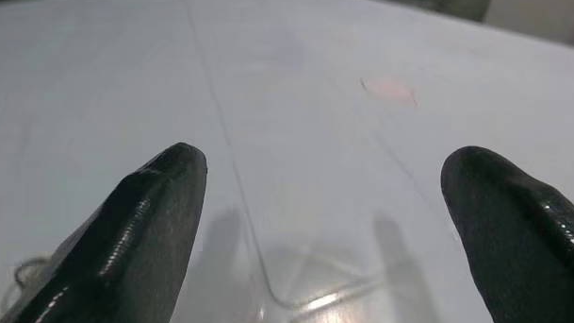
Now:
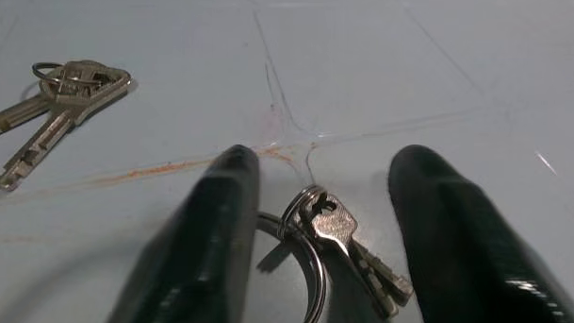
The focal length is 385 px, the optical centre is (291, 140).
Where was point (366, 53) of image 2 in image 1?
[335, 197]
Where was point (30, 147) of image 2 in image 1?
out of view
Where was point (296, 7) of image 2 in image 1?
[268, 147]
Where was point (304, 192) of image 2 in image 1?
out of view
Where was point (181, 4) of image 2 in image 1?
hidden
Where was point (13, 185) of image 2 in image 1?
out of view
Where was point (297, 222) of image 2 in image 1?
out of view
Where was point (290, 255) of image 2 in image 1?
out of view
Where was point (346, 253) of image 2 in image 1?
out of view
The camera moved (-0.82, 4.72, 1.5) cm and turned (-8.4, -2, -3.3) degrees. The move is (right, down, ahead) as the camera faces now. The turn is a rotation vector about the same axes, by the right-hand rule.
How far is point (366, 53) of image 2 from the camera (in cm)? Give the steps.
Same point in image 1: (335, 197)
Lens distortion: small
Without the rotation = (335, 197) rotated by (8.4, 2, 3.3) degrees = (346, 143)
Parallax in y = 143 - 53 = 90 px
Pixels from centre = 143 - 140 = 3 px
Depth = (focal length × move down - pixels from centre × move ahead) / parallax = (385 × 4.72 - 3 × 1.5) / 90 = (1817.2 - 4.5) / 90 = 1812.7 / 90 = 20.1 cm
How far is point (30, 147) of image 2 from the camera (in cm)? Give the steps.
Same point in image 1: out of view, so can't triangulate
Estimated depth ≈ 11.6 cm
